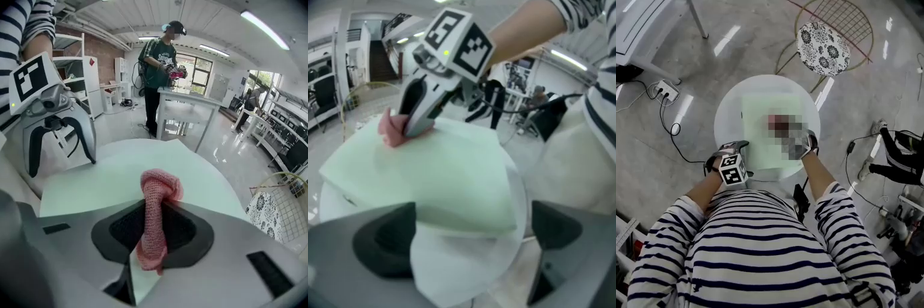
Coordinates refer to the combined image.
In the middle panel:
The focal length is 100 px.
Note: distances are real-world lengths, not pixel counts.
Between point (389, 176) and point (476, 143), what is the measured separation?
0.153m

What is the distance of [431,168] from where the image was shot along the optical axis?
0.140m

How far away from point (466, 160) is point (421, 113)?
0.097 metres

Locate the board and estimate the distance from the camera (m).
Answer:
(436, 180), 0.129 m

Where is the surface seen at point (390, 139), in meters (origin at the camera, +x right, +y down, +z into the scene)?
(-0.104, -0.021, 0.132)

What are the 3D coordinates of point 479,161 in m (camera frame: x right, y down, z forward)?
(0.029, 0.013, 0.162)

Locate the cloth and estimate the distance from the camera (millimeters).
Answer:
(392, 132), 131 millimeters

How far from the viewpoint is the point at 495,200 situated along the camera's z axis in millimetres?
119

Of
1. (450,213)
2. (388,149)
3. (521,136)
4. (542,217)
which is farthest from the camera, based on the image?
(521,136)

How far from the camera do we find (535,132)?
2125 mm

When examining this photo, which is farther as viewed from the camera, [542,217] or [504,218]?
[504,218]

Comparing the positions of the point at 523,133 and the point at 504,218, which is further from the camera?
the point at 523,133

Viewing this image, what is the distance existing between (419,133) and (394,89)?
3780 millimetres

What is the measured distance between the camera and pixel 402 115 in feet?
0.483

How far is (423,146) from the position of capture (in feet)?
0.543

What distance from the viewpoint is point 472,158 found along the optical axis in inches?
6.44

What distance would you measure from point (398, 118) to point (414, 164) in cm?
7.5

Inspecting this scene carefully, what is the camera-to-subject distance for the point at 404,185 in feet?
0.382

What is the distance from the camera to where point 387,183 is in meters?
0.113
